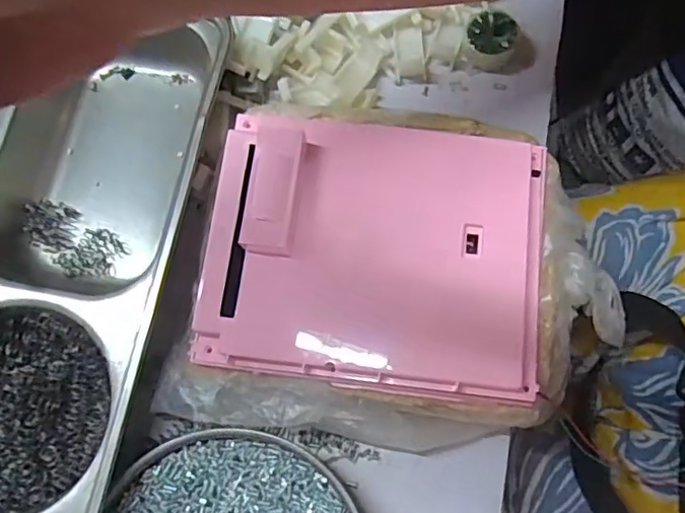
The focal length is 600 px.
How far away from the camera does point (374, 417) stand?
28.7cm

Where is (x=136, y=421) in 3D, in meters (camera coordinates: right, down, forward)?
(-0.107, 0.086, 0.319)

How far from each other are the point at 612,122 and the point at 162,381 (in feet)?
2.732

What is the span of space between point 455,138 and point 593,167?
2.659 feet

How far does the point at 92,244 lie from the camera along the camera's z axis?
34.1cm

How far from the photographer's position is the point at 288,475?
0.981 ft

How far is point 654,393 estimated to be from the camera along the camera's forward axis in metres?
0.344

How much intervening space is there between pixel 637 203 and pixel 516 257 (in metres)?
0.203

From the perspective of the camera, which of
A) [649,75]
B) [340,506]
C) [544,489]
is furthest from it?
[649,75]

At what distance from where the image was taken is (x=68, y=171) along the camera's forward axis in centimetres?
34.9

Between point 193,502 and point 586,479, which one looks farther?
point 586,479

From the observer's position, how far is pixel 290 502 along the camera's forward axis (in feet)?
0.976

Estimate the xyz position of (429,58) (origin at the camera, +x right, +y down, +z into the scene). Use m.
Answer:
(0.054, -0.123, 0.370)

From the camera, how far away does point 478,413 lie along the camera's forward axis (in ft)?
0.916

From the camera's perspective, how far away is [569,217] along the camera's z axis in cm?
30.8

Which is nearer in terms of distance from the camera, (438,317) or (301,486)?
(438,317)

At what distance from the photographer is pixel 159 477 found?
11.70 inches

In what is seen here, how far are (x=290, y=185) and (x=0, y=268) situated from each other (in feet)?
0.539

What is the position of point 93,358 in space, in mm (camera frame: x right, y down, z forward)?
(-118, 48, 291)

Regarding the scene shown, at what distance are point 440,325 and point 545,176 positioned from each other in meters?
0.100

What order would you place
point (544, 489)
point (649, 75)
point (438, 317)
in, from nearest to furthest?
point (438, 317), point (544, 489), point (649, 75)

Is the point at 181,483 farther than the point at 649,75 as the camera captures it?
No

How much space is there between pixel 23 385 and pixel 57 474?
46 mm
